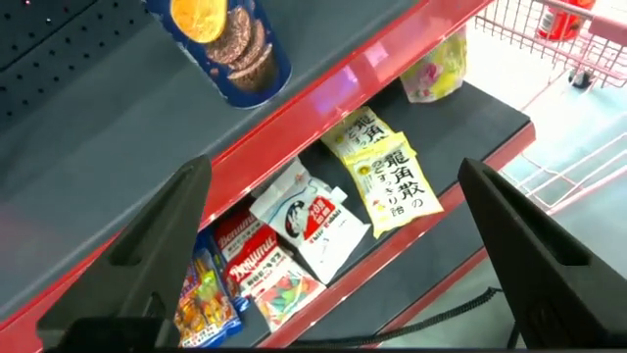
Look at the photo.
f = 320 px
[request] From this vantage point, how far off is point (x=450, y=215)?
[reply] From where the picture was taken, point (x=450, y=215) is about 95.9 centimetres away.
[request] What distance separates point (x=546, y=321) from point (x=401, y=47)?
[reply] The Euclidean distance from point (x=546, y=321) to point (x=401, y=47) measures 23.6 centimetres.
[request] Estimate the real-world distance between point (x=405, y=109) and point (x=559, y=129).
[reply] As the crow flies, point (x=405, y=109) to point (x=559, y=129) is 75.0 centimetres.
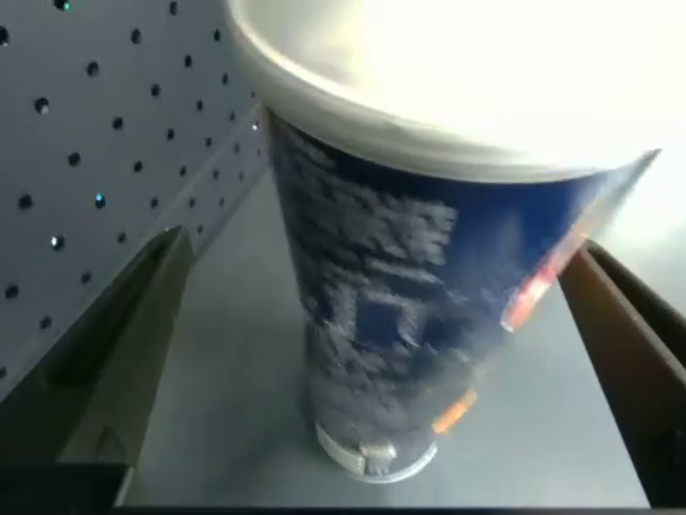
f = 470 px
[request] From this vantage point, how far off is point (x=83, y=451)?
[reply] From where the picture was taken, point (x=83, y=451) is about 6.9 centimetres away.
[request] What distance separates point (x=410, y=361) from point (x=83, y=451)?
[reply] The Euclidean distance from point (x=410, y=361) to point (x=83, y=451) measures 6.3 centimetres.
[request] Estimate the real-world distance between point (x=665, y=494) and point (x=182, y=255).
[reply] As the crow flies, point (x=665, y=494) to point (x=182, y=255) is 11.1 centimetres.
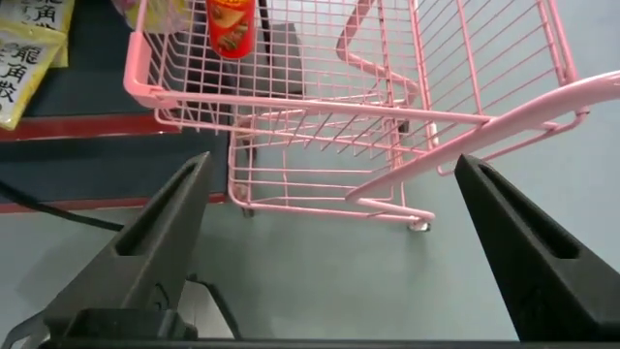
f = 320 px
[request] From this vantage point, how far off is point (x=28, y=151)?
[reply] From where the picture was taken, point (x=28, y=151) is about 92.5 centimetres away.
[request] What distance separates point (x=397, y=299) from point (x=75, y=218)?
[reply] The Euclidean distance from point (x=397, y=299) to point (x=75, y=218) measures 99.5 centimetres.
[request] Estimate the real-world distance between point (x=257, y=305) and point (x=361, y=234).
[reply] As the crow flies, point (x=257, y=305) to point (x=361, y=234) is 38.1 centimetres.
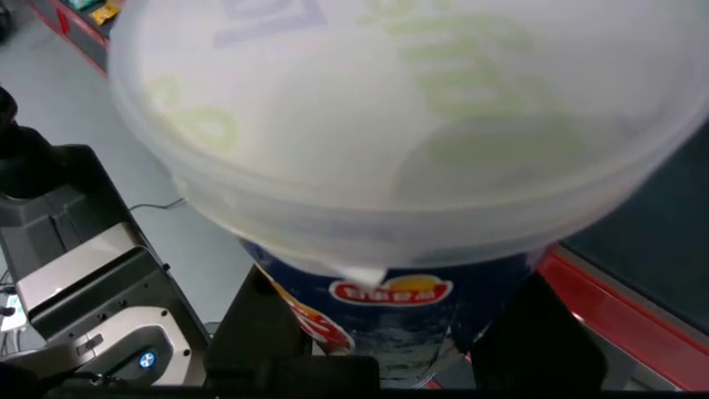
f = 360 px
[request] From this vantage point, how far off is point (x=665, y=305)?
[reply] From where the picture was taken, point (x=665, y=305) is about 23.2 centimetres away.
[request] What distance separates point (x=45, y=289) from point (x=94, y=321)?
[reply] The Euclidean distance from point (x=45, y=289) to point (x=94, y=321) measures 7.9 centimetres.
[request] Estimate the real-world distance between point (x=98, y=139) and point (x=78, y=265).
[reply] As the crow flies, point (x=98, y=139) to point (x=78, y=265) is 158.6 centimetres.
